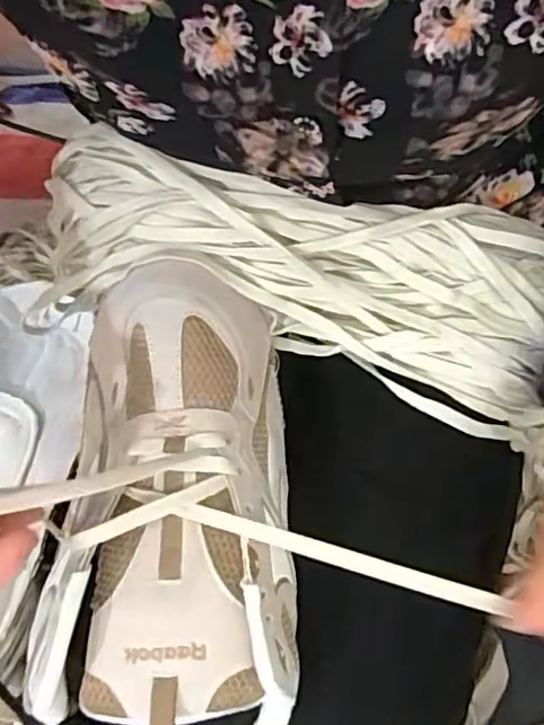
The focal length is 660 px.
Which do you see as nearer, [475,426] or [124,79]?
[124,79]

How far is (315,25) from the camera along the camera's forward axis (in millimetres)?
229

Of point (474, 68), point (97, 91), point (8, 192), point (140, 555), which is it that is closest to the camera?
point (474, 68)

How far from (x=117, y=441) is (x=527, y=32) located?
10.89 inches

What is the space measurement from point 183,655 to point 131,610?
0.03 metres

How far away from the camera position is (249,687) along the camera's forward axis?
326mm

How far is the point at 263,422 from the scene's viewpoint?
37.4cm

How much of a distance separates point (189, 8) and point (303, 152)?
3.14 inches

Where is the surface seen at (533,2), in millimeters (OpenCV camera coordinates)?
(86, -118, 200)

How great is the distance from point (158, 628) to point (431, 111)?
264 mm

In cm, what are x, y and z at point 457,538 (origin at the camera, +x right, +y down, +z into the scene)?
(12.9, 12.0, 45.9)

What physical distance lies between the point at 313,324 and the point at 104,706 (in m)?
0.21

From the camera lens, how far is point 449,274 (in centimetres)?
35.9

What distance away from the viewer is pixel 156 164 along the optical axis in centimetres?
35.1

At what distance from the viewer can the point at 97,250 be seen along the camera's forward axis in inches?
15.15

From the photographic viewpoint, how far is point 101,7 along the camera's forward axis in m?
0.23

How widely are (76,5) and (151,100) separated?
50 mm

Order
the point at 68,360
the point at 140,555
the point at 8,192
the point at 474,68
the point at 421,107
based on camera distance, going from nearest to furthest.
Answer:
the point at 474,68 → the point at 421,107 → the point at 140,555 → the point at 68,360 → the point at 8,192

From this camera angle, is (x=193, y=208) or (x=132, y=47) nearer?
(x=132, y=47)

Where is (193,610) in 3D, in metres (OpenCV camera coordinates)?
(-0.036, 0.117, 0.330)

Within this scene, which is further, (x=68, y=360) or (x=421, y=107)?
(x=68, y=360)

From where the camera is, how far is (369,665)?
1.252ft

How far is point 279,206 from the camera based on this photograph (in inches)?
13.80
